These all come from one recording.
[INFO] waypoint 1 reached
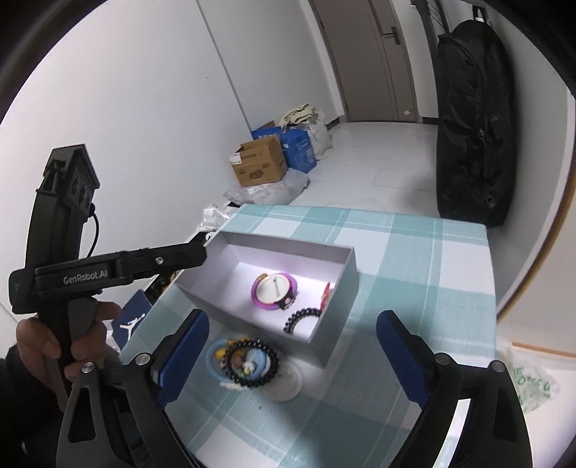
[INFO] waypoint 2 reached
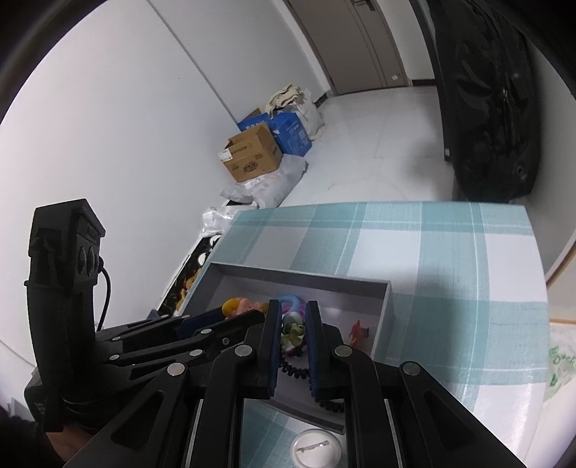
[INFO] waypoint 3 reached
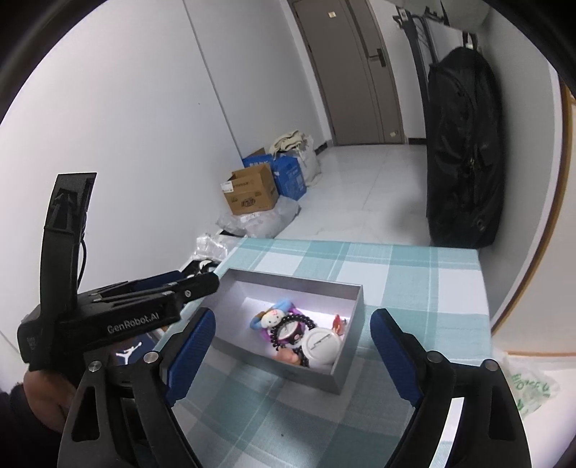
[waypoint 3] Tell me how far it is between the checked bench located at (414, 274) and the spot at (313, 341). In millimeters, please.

165

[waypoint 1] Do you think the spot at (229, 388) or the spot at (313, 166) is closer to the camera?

spot at (229, 388)

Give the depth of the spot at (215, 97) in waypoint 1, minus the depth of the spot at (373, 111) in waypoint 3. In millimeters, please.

-915

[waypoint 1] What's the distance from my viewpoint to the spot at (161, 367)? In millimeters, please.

60

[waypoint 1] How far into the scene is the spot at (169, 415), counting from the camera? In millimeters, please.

166

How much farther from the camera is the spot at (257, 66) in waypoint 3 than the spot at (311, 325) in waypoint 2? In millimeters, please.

1202

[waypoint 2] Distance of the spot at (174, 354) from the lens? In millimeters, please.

99

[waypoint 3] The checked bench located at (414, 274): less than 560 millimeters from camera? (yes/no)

yes

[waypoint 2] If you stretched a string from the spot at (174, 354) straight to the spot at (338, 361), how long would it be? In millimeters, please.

87

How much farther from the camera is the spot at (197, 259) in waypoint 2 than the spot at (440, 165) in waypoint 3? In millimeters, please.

725

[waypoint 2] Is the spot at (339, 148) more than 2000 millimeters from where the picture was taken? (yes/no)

no

